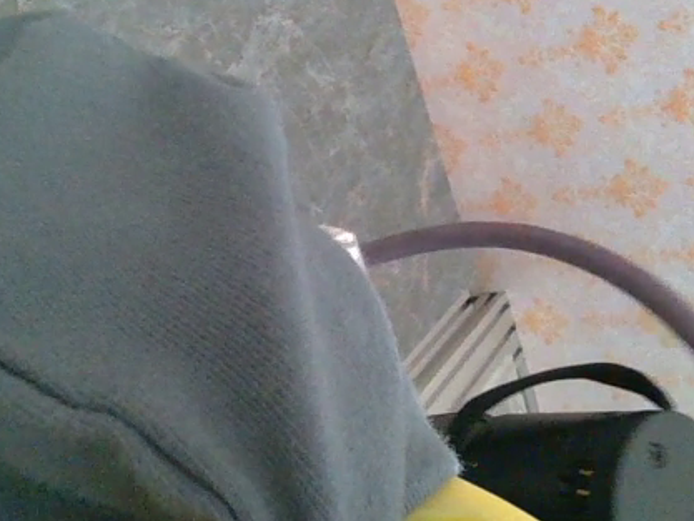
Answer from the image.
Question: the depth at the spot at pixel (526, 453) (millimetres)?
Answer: 194 mm

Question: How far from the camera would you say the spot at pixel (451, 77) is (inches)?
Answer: 26.4 in

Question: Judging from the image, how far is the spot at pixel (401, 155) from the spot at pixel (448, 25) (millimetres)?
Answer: 153 mm

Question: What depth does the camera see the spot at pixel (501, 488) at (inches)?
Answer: 7.5 in

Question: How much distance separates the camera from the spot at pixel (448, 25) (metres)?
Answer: 0.649 m

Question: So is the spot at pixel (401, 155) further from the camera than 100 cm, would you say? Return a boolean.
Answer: false

